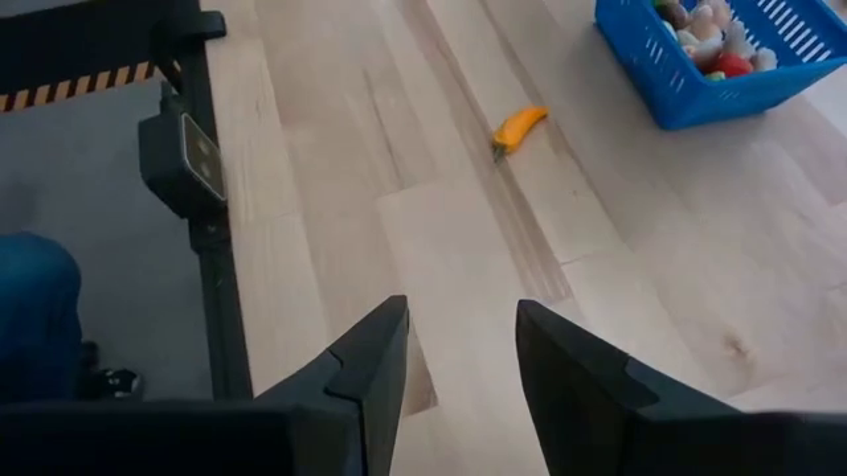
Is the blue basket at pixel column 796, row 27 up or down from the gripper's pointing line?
up
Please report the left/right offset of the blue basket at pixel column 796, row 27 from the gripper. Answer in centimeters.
23.7 right
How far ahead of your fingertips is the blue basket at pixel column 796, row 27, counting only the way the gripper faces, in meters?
0.223
